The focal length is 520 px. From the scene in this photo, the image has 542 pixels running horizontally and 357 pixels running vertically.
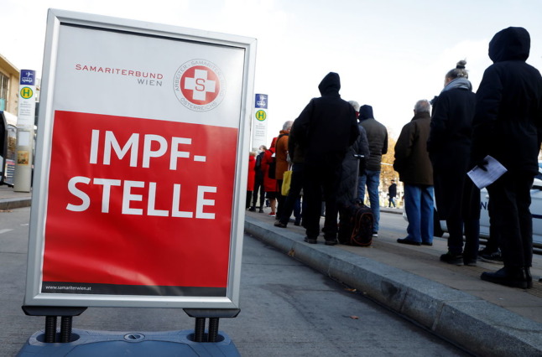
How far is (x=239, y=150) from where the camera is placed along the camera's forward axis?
238 centimetres

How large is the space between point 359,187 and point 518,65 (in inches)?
167

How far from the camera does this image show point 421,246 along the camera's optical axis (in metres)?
7.10

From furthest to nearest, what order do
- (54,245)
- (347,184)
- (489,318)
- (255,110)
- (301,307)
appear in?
1. (255,110)
2. (347,184)
3. (301,307)
4. (489,318)
5. (54,245)

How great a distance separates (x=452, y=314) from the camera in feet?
10.5

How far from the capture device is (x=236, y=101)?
238 centimetres

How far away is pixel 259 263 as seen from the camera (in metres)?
5.73

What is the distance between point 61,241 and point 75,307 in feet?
0.91

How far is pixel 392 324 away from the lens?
138 inches

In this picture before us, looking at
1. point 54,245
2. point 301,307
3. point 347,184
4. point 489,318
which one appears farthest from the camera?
point 347,184

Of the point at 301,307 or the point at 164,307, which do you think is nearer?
the point at 164,307

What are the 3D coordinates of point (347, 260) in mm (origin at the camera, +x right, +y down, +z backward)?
(737, 786, -5008)

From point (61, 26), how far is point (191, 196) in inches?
35.6

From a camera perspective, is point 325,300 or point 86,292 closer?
point 86,292

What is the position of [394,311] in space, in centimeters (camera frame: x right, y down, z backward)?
(92, 99, -387)

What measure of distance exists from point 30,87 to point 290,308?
50.1 ft

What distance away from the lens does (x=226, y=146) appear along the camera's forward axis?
237cm

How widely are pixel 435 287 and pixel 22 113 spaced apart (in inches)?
621

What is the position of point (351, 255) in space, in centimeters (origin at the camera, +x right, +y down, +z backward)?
(84, 79, -539)

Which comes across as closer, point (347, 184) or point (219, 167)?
point (219, 167)

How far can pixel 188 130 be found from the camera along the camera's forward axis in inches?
91.0

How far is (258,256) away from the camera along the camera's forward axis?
625 centimetres

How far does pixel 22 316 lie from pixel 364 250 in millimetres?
3874
